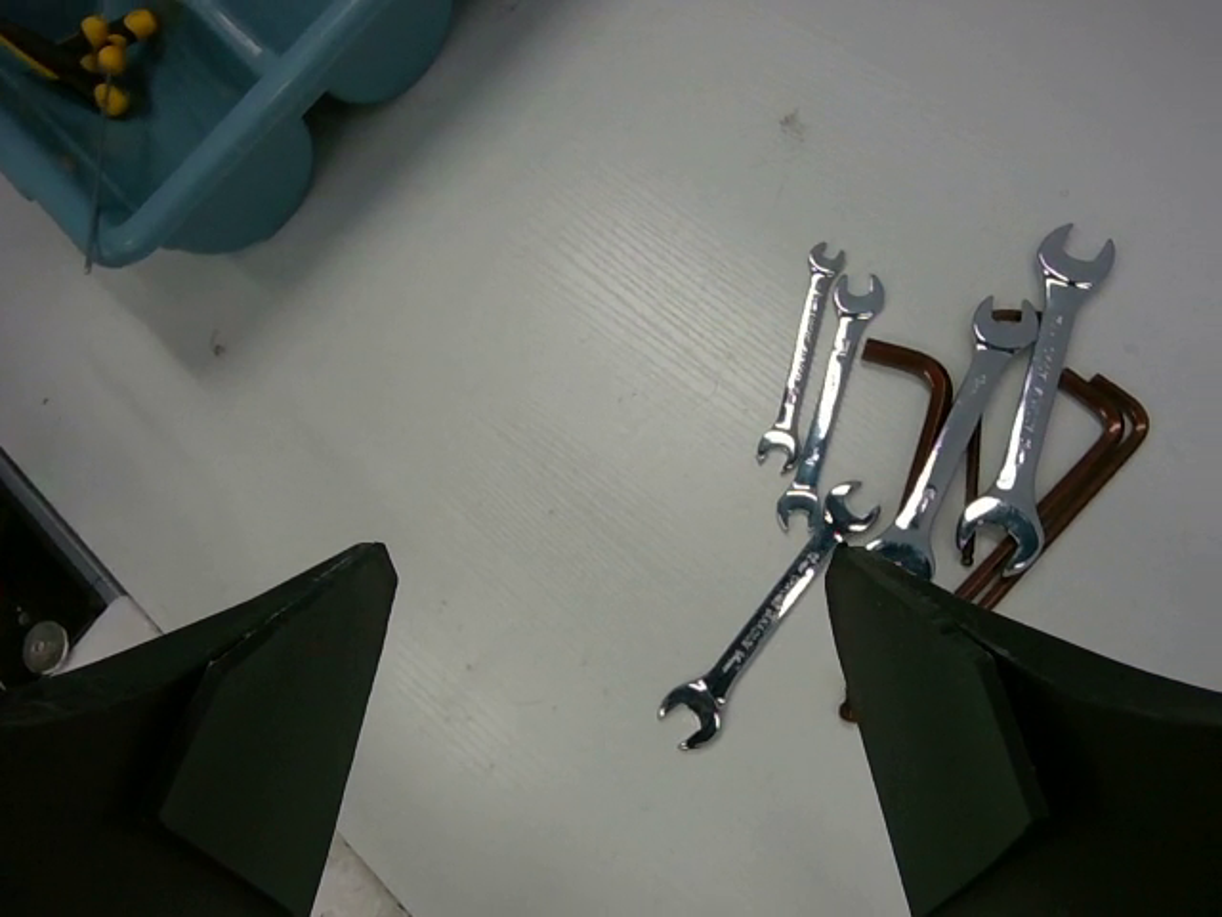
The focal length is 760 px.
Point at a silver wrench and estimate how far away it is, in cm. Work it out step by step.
Position in the image: (825, 268)
Endpoints: (778, 447), (826, 253)
Apparent size = √((826 - 778)² + (447 - 253)²) = 200 px
True size ≈ 10.4 cm
Distance = focal length · true size / apparent size = 760 · 10.4 / 200 = 39.5 cm
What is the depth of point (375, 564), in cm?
14.0
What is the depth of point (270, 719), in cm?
9.8
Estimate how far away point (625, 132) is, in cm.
42.3
